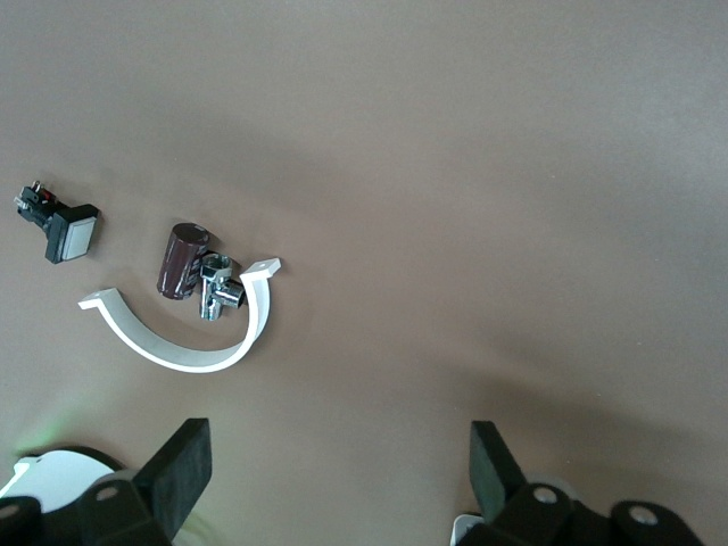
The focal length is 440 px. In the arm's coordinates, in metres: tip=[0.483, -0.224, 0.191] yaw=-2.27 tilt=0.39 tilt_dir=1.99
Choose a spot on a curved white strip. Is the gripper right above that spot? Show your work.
Curved white strip: at (196, 361)
Spot straight below the gripper: (397, 251)
Error right in the picture ≈ -0.187 m
Error up in the picture ≈ -0.117 m
Picture right, in the arm's axes = (cos(yaw), sin(yaw)) = (cos(-2.27), sin(-2.27)) = (-0.644, -0.765)
Picture up, in the arm's axes = (-sin(yaw), cos(yaw)) = (0.765, -0.644)
Move = error right × picture right + error up × picture up = -0.187 × (-0.644, -0.765) + (-0.117) × (0.765, -0.644) = (0.031, 0.218) m
Goal = tip + move = (0.483, -0.224) + (0.031, 0.218) = (0.514, -0.006) m
Distance to move = √(0.031² + 0.218²) = 0.220 m
Lined up (within 0.02 m)? 0.220 ≥ 0.02, so no
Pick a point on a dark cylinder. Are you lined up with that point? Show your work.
Dark cylinder: at (182, 259)
Spot straight below the gripper: (397, 251)
Error right in the picture ≈ -0.169 m
Error up in the picture ≈ -0.007 m
Picture right, in the arm's axes = (cos(yaw), sin(yaw)) = (cos(-2.27), sin(-2.27)) = (-0.644, -0.765)
Picture up, in the arm's axes = (-sin(yaw), cos(yaw)) = (0.765, -0.644)
Move = error right × picture right + error up × picture up = -0.169 × (-0.644, -0.765) + (-0.007) × (0.765, -0.644) = (0.103, 0.134) m
Goal = tip + move = (0.483, -0.224) + (0.103, 0.134) = (0.586, -0.090) m
Distance to move = √(0.103² + 0.134²) = 0.169 m
Lined up (within 0.02 m)? 0.169 ≥ 0.02, so no
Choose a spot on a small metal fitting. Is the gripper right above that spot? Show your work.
Small metal fitting: at (220, 284)
Spot straight below the gripper: (397, 251)
Error right in the picture ≈ -0.145 m
Error up in the picture ≈ -0.032 m
Picture right, in the arm's axes = (cos(yaw), sin(yaw)) = (cos(-2.27), sin(-2.27)) = (-0.644, -0.765)
Picture up, in the arm's axes = (-sin(yaw), cos(yaw)) = (0.765, -0.644)
Move = error right × picture right + error up × picture up = -0.145 × (-0.644, -0.765) + (-0.032) × (0.765, -0.644) = (0.069, 0.132) m
Goal = tip + move = (0.483, -0.224) + (0.069, 0.132) = (0.552, -0.092) m
Distance to move = √(0.069² + 0.132²) = 0.149 m
Lined up (within 0.02 m)? 0.149 ≥ 0.02, so no
